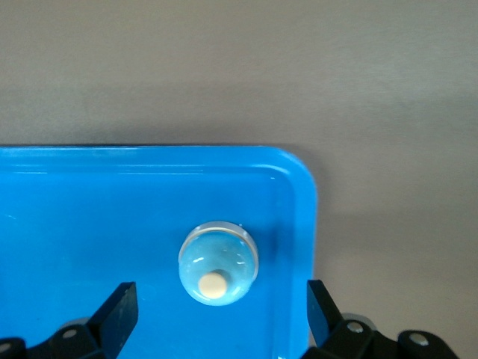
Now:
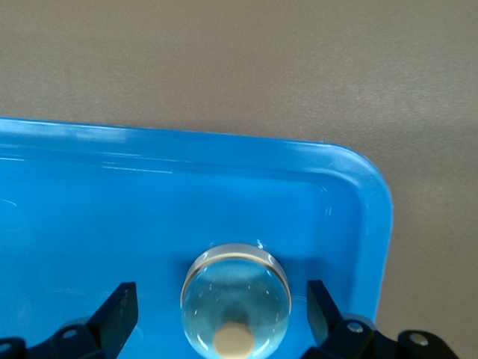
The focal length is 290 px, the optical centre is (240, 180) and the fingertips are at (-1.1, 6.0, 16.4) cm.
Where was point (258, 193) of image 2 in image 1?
[229, 183]
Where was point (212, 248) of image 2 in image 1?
[200, 225]
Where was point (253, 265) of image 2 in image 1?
[227, 235]
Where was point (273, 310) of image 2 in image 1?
[242, 264]
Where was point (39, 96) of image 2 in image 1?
[68, 126]
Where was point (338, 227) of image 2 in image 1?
[285, 204]
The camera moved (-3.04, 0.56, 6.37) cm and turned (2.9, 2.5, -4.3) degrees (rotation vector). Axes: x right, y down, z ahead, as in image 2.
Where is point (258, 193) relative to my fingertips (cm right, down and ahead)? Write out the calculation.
In image 1: (229, 183)
Lens distortion: small
Without the rotation = (229, 183) rotated by (-2.9, -2.5, 4.3) degrees = (216, 196)
Parallax in x = 216 - 258 = -42 px
Pixels from centre = 216 - 240 = -24 px
Depth = (focal length · move right - pixels from centre · move ahead) / parallax = (290 · (-3.04) - (-24) · 6.37) / (-42) = (-881.6 - (-152.88)) / (-42) = -728.72 / (-42) = 17.4 cm
Right of the camera = (x - centre x) · depth / focal length = (258 - 240) · 17.4 / 290 = 1.1 cm
Down from the camera = (y - centre y) · depth / focal length = (193 - 180) · 17.4 / 290 = 0.8 cm
Offset = (right, down, depth) - fingertips = (1.1, 0.8, 17.4) - (-1.1, 6.0, 16.4) = (2.2, -5.2, 1.0) cm
Would closing now pinch that exact spot? no
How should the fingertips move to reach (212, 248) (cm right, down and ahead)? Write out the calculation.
In image 1: (200, 225)
Lens distortion: small
Without the rotation = (200, 225) rotated by (-2.9, -2.5, 4.3) degrees = (183, 237)
Parallax in x = 183 - 212 = -29 px
Pixels from centre = 183 - 240 = -57 px
Depth = (focal length · move right - pixels from centre · move ahead) / parallax = (290 · (-3.04) - (-57) · 6.37) / (-29) = (-881.6 - (-363.09)) / (-29) = -518.51 / (-29) = 17.9 cm
Right of the camera = (x - centre x) · depth / focal length = (212 - 240) · 17.9 / 290 = -1.7 cm
Down from the camera = (y - centre y) · depth / focal length = (248 - 180) · 17.9 / 290 = 4.2 cm
Offset = (right, down, depth) - fingertips = (-1.7, 4.2, 17.9) - (-1.1, 6.0, 16.4) = (-0.6, -1.8, 1.5) cm
Would closing now pinch that exact spot? no
